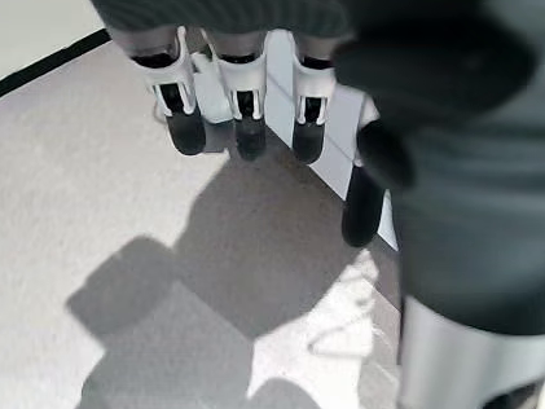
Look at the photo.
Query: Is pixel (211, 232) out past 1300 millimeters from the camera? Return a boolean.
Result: false
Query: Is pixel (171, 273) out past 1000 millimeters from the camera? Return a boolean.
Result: false
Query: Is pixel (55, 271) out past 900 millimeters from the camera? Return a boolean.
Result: false
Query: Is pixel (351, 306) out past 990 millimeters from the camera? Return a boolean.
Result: false
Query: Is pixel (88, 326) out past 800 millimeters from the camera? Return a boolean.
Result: false
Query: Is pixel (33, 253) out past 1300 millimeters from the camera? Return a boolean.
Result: false
